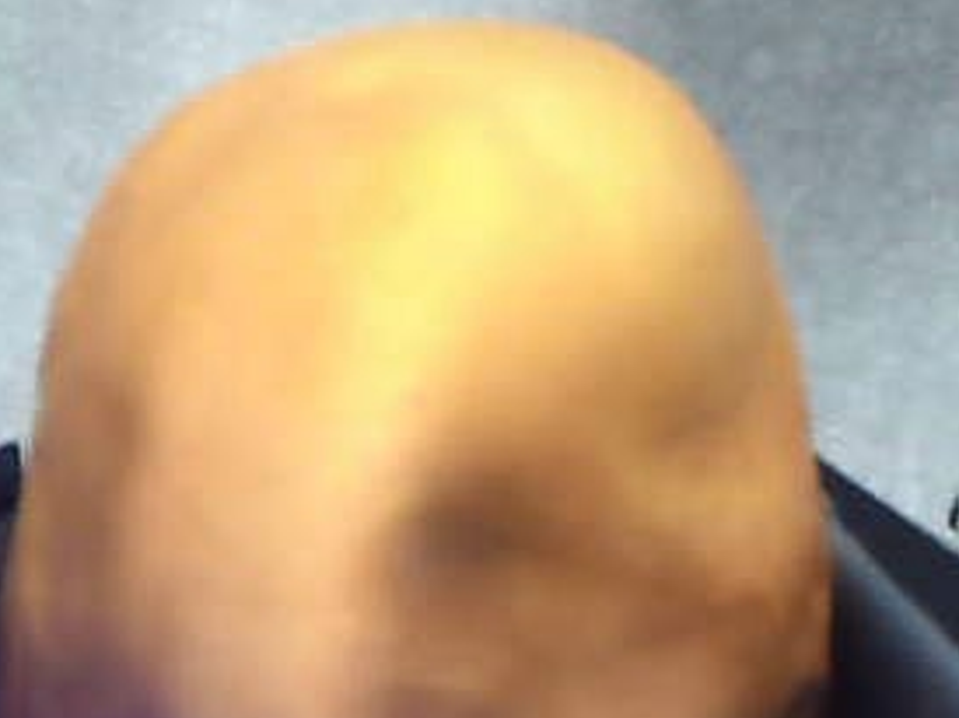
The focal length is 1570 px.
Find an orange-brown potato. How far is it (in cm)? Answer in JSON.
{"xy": [421, 572], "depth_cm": 8.5}
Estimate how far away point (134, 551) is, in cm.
9.1
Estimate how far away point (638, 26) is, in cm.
26.7
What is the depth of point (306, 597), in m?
0.084
